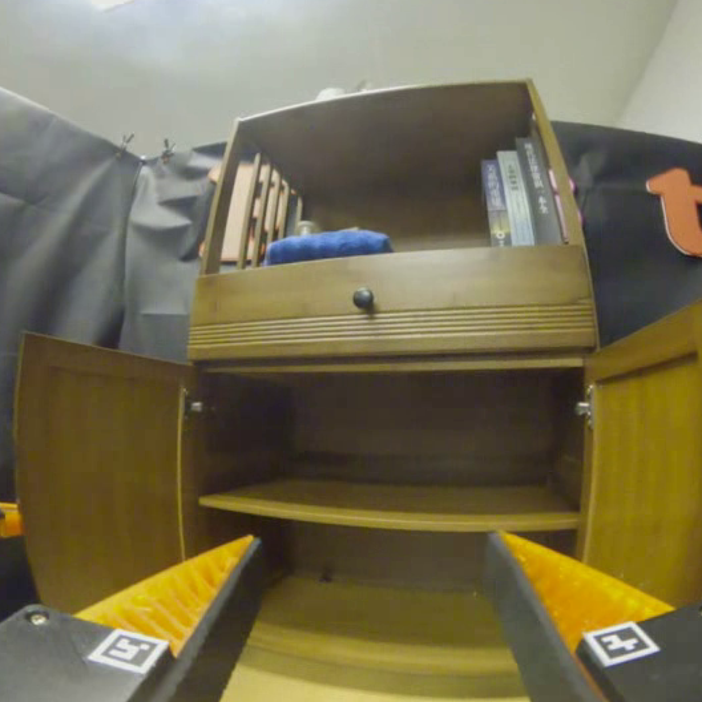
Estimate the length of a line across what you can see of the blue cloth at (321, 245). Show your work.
Physical size ≈ 18.2 cm
Edge pixels: (267, 252), (389, 238)
Size in the image = sqrt((389 - 267)^2 + (252 - 238)^2) = 123 px
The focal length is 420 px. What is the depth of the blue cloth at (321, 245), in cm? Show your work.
Distance from the camera = focal length * physical size / size in the image = 420 * 18.2 / 123 = 62.1 cm
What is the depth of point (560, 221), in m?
0.572
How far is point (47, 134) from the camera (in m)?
0.646
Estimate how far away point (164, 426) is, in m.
0.518
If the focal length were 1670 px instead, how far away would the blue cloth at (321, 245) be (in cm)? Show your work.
Distance from the camera = focal length * physical size / size in the image = 1670 * 18.2 / 123 = 247.1 cm
